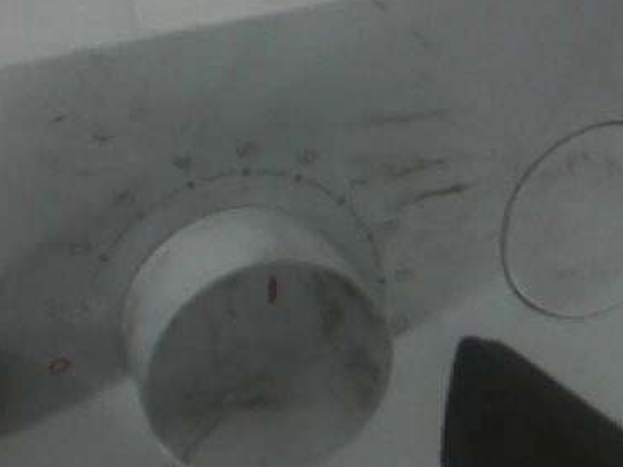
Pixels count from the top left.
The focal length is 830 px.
the round button at x=595, y=223 L/R ... right
depth of the round button at x=595, y=223 ... 14.1 centimeters
